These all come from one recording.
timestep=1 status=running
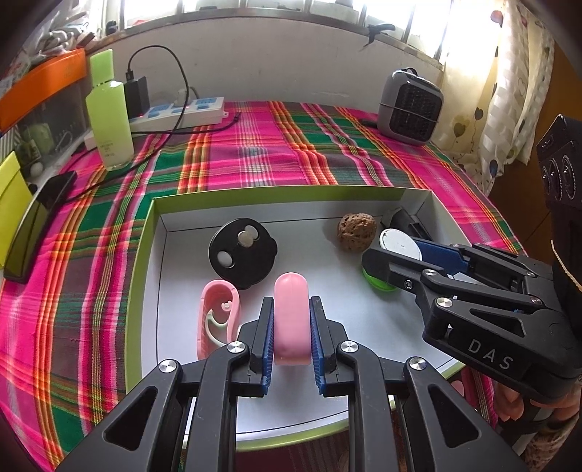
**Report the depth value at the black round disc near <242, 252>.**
The camera is 13 centimeters from the black round disc near <242, 252>.

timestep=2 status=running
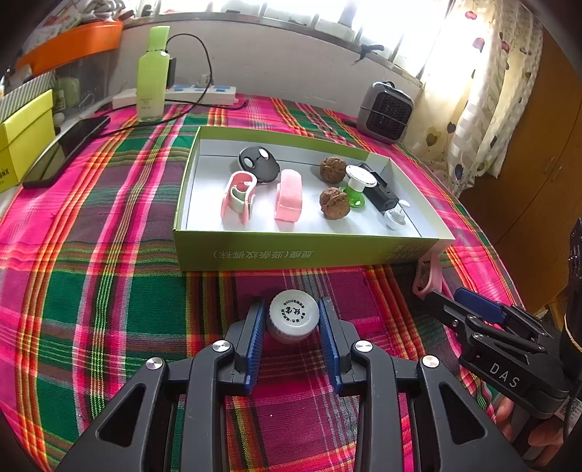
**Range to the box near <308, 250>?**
It's 13 centimeters away.

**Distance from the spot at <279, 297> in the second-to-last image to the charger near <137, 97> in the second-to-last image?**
About 36 centimeters, straight-line.

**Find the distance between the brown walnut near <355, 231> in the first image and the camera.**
It's 15 centimeters away.

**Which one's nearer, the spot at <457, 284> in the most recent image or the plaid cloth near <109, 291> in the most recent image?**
It's the plaid cloth near <109, 291> in the most recent image.

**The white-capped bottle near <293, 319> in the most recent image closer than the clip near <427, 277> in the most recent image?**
yes

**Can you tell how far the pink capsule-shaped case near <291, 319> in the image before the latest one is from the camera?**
10 centimeters from the camera.

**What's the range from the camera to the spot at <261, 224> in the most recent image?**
About 17 centimeters from the camera.

